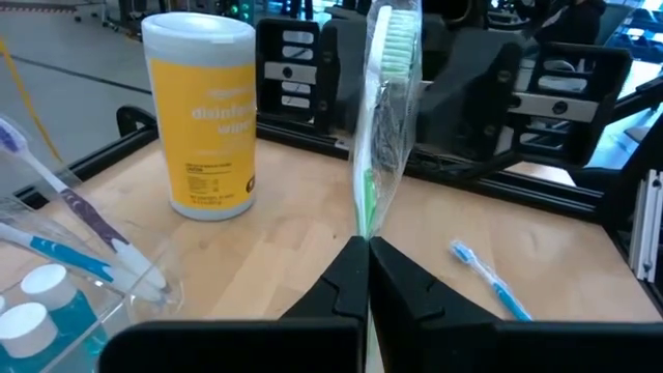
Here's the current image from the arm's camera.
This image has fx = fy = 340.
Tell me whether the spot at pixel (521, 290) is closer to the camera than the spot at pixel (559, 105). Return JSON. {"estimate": false}
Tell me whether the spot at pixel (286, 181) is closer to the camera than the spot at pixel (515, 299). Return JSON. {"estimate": false}
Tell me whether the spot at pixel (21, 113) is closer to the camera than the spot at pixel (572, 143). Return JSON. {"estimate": false}
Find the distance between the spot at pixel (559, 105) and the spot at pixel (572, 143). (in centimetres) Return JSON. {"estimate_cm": 2}
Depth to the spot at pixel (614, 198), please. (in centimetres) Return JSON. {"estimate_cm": 49}
